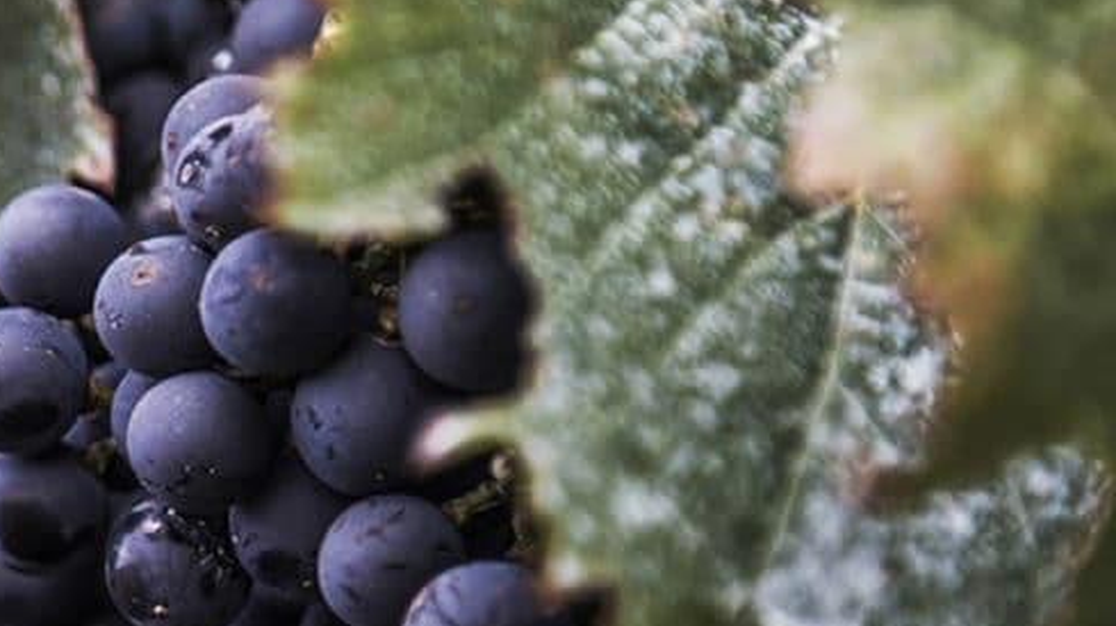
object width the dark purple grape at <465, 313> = 13 millimeters
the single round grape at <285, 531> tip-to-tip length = 13 millimeters
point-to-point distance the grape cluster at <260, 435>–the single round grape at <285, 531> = 9 millimeters
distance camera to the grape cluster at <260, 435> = 270 millimeters
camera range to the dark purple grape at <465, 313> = 248 millimeters
